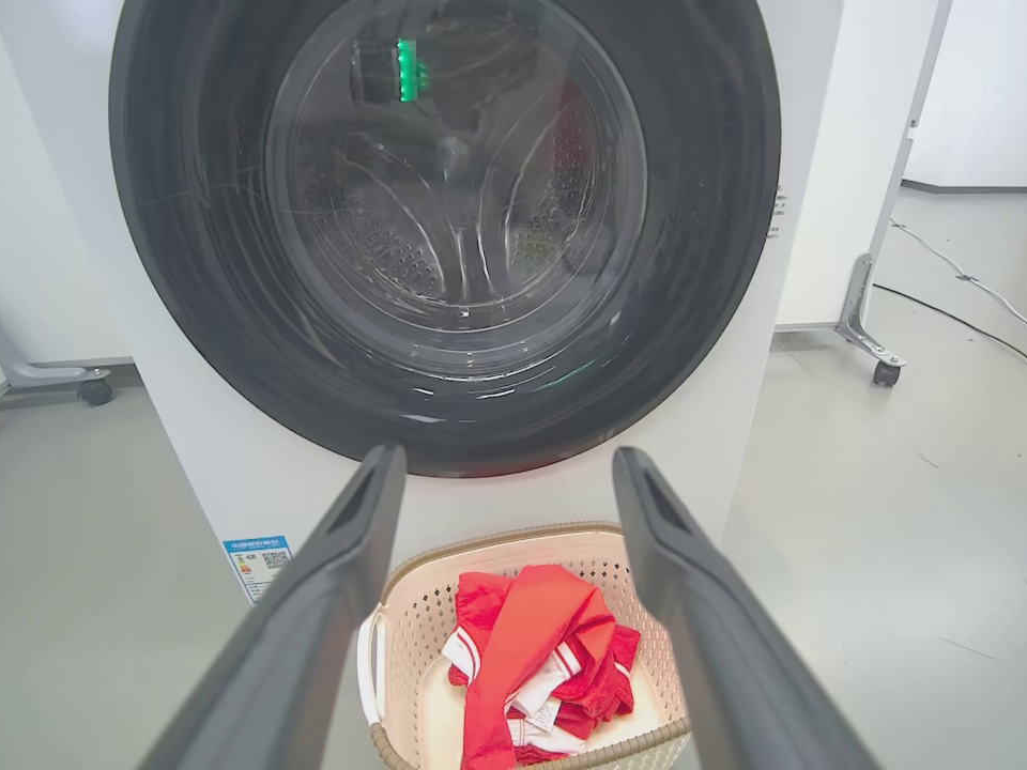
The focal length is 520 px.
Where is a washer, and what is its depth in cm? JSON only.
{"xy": [435, 212], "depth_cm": 44.9}
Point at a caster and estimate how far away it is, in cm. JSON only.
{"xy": [93, 391], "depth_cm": 101.7}
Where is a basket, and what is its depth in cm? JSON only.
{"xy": [412, 702], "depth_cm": 47.5}
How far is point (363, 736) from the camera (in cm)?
49.9
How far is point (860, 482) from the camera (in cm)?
80.5
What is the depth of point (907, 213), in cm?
238.6
